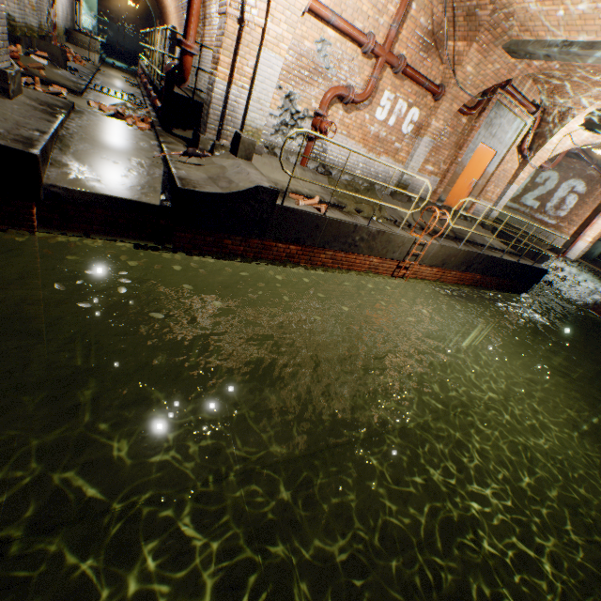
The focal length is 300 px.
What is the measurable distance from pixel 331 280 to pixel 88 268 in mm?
4985

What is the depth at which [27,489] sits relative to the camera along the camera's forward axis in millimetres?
4953

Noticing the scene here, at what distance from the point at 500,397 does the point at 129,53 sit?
124 ft

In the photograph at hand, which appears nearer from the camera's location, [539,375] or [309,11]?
[309,11]

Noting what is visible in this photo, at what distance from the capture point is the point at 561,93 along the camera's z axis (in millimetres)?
8859

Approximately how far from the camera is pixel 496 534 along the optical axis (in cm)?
774

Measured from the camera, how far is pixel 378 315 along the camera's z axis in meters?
9.03

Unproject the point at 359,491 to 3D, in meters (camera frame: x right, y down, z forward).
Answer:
(1.43, 4.67, 7.34)

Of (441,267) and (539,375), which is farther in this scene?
(539,375)

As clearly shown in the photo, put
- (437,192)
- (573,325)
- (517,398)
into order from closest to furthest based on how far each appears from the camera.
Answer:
(437,192), (517,398), (573,325)

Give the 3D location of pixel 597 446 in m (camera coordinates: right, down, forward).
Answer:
(12.46, 6.12, 12.60)

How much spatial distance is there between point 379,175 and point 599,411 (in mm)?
13239

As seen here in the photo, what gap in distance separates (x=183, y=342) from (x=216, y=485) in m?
3.06

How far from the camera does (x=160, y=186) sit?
5.23 metres

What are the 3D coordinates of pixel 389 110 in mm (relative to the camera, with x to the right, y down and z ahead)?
(2297, -4922, 7777)

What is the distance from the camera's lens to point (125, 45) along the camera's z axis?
85.9ft

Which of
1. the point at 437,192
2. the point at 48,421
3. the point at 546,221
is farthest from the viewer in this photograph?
the point at 546,221

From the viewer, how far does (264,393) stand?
7.94 m

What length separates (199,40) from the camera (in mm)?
10289

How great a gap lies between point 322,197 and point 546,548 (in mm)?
10797

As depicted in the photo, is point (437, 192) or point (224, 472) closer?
point (224, 472)

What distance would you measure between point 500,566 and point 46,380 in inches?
417

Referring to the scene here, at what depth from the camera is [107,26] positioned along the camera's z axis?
25078 mm
